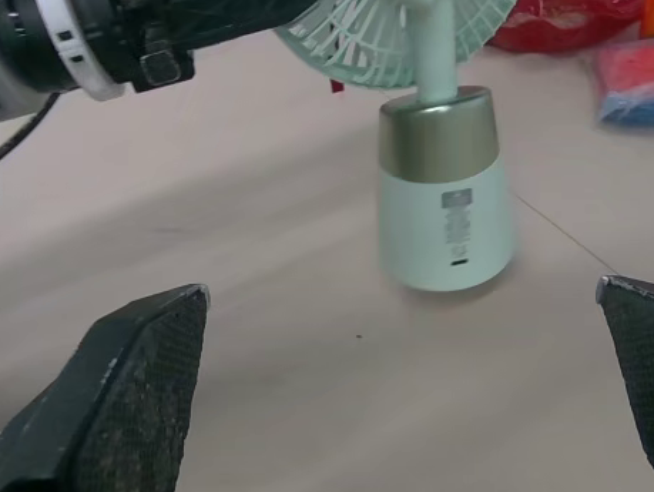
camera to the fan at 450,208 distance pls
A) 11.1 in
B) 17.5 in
A
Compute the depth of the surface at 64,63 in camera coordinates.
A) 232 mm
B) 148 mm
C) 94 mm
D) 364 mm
A
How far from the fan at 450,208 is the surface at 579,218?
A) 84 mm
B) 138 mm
B
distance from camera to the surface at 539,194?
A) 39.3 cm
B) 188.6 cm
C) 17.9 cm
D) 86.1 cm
A
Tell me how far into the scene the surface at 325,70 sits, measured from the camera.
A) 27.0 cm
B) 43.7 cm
A
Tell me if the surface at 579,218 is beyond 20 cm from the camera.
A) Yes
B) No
A
